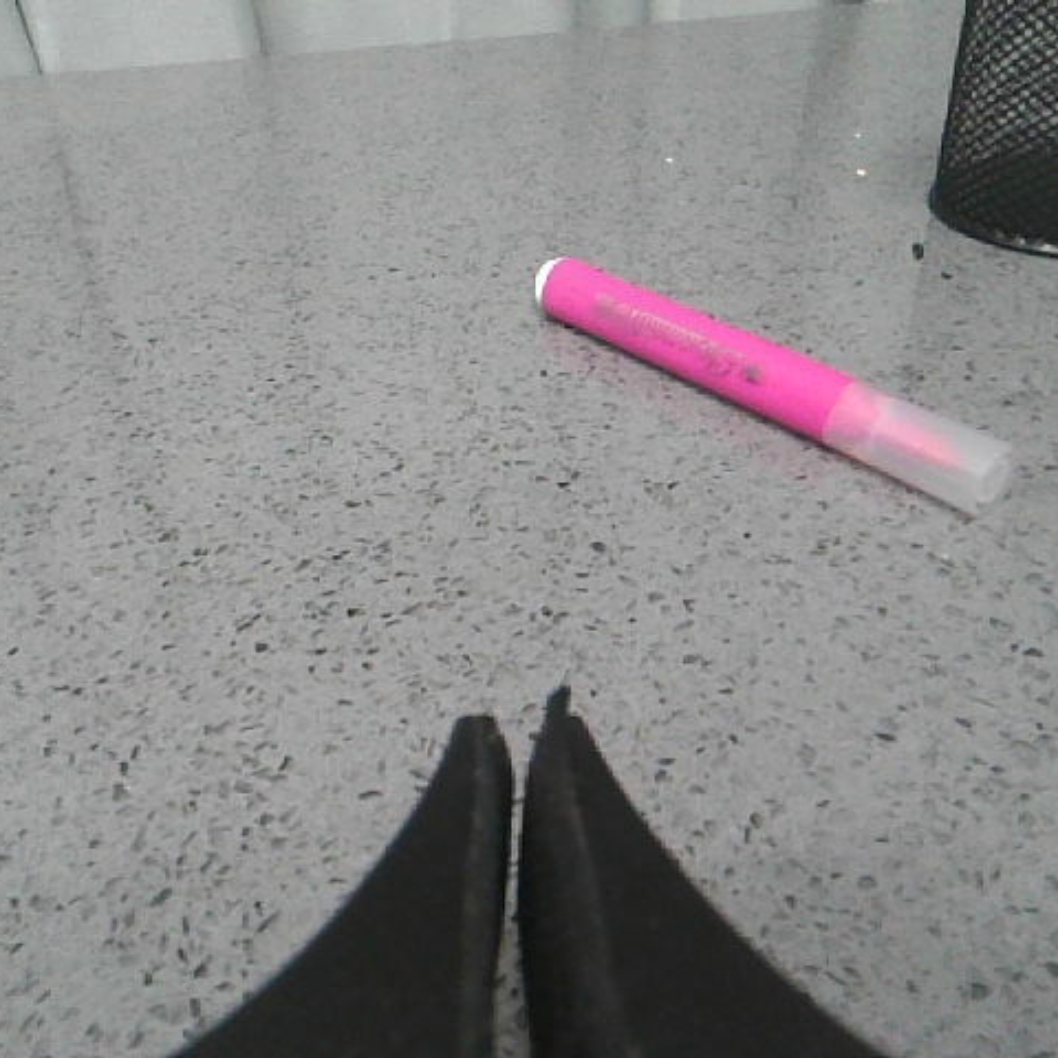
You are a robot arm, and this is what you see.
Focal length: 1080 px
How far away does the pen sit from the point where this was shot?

218 mm

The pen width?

15 mm

